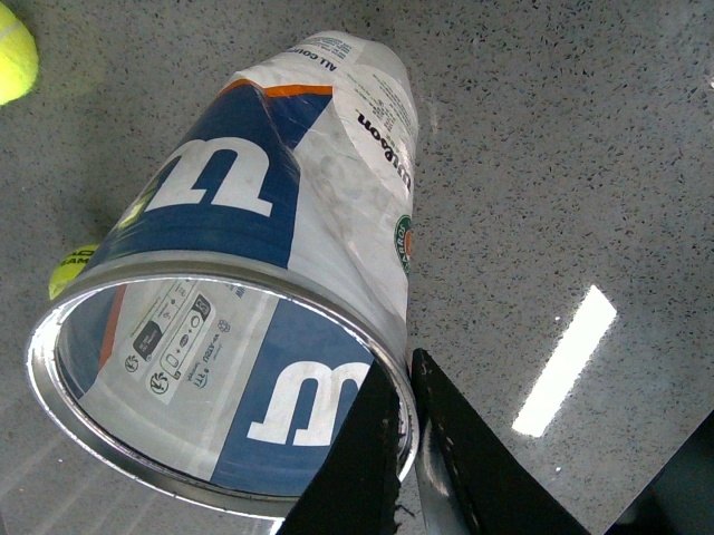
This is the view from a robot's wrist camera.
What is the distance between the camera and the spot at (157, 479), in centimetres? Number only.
11.3
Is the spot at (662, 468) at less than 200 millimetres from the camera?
No
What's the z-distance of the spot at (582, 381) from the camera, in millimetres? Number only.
335
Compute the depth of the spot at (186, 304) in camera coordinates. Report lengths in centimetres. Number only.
12.9
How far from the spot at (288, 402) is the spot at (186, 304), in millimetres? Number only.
42
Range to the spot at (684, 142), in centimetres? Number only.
25.3
